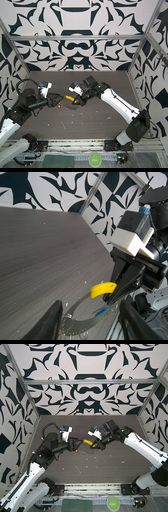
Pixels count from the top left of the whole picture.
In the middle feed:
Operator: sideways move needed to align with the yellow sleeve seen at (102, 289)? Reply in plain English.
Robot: For the yellow sleeve seen at (102, 289): 0.019 m right.
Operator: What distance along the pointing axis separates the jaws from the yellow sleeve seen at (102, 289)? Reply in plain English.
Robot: Around 0.040 m forward.
